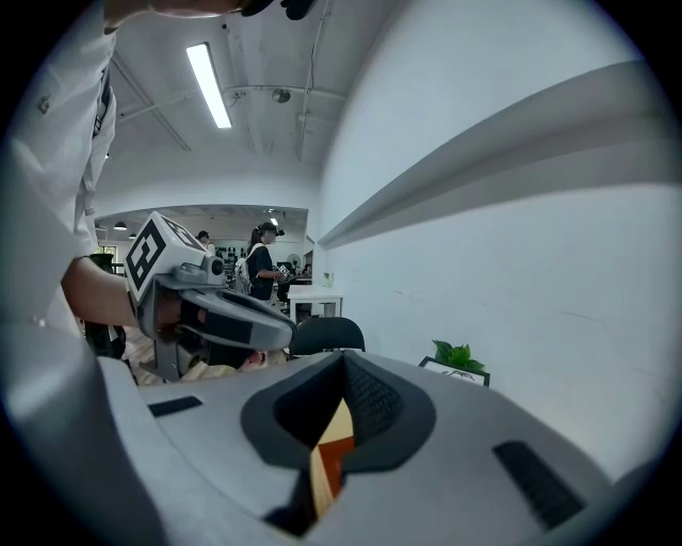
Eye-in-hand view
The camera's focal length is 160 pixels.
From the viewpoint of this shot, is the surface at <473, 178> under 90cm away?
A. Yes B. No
A
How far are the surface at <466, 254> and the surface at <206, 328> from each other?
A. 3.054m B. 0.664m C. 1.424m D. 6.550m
B
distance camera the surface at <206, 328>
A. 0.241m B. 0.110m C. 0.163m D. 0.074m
B
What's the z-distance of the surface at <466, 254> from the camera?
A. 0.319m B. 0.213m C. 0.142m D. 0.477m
D
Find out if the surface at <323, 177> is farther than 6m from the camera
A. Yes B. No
B
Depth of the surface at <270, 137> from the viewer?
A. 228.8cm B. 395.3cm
A
